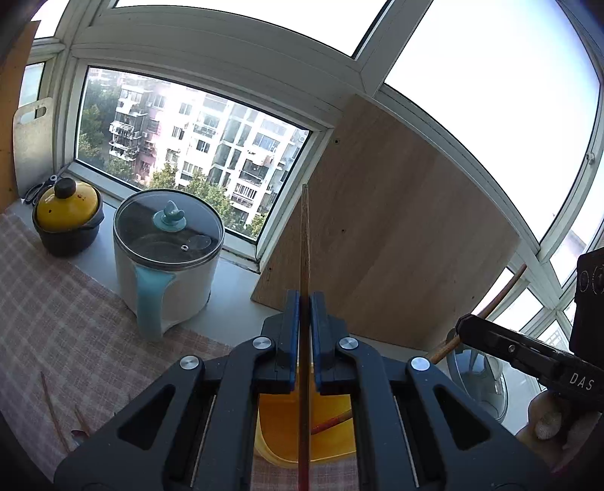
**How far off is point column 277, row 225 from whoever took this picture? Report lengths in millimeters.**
470

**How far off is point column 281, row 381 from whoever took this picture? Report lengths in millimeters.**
66

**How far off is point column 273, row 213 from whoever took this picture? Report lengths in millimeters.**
484

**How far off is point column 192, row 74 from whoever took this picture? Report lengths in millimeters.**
298

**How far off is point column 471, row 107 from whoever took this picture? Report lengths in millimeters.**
355

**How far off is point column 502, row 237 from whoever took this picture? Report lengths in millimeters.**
398

